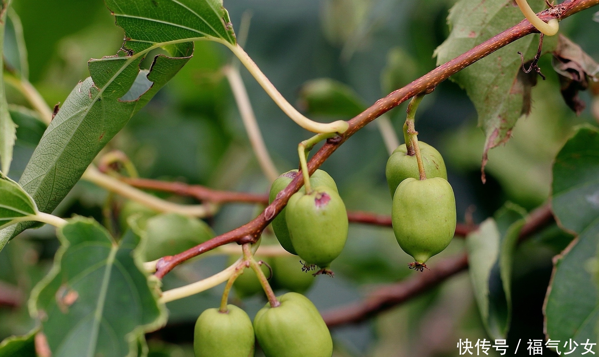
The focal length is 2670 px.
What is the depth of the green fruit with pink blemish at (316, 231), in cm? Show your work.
Opposite edges: (321, 186), (321, 268)
True size ≈ 2.5 cm
Apparent size = 268 - 186 = 82 px
Depth = focal length × true size / apparent size = 2670 × 2.5 / 82 = 81.4 cm
